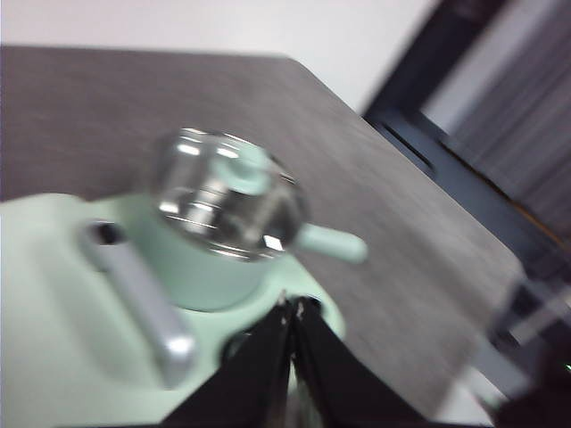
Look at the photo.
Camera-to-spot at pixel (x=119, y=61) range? 71.4 cm from the camera.
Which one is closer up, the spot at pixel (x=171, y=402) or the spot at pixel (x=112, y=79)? Going with the spot at pixel (x=171, y=402).
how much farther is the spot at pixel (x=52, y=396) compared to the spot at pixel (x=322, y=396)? The spot at pixel (x=52, y=396) is farther by 17.6 cm.
